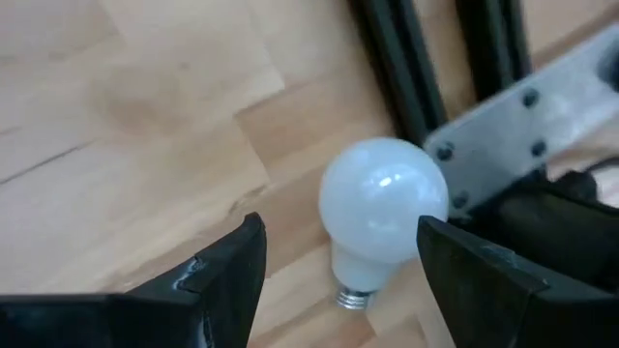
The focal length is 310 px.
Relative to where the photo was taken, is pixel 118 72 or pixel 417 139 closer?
pixel 118 72

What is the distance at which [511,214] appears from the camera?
6.24 inches

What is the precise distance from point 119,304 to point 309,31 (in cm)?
14.8

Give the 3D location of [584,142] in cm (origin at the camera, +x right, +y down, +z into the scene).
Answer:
(19.9, -2.4, 22.7)

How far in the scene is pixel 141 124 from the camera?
0.15 metres

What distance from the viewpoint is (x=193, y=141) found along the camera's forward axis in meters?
0.15

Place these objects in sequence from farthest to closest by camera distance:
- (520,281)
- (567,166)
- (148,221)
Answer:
1. (567,166)
2. (148,221)
3. (520,281)

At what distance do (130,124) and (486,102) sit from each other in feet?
0.60

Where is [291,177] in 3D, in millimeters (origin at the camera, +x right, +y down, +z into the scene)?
(-12, 1, 174)

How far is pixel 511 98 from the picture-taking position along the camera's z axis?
0.17m

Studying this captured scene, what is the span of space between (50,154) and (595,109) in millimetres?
294

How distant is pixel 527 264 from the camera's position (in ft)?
0.23

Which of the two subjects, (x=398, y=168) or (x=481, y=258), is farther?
(x=398, y=168)

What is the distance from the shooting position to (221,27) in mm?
144

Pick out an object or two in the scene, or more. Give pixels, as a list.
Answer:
- bulb [381, 217]

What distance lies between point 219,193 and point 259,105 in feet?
0.17

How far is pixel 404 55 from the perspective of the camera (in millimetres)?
157

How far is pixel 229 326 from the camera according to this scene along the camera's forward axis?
0.07m
